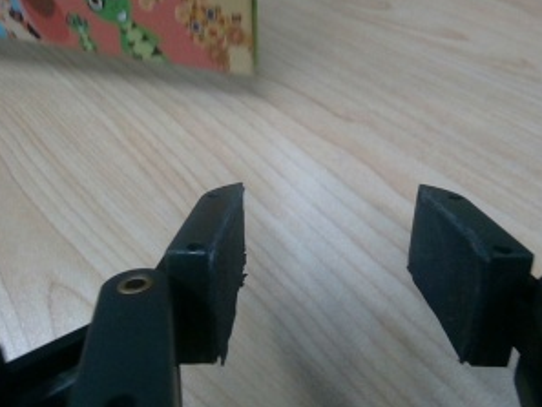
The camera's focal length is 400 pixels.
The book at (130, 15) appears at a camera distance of 0.169 m.
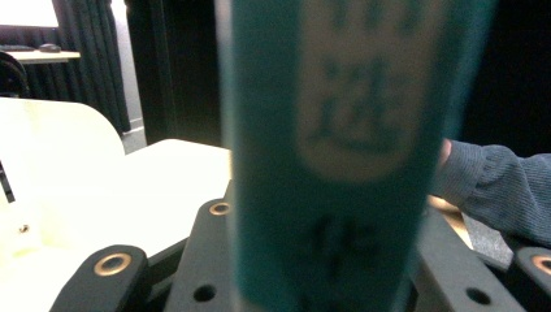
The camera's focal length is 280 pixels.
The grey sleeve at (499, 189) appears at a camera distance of 0.342 m.
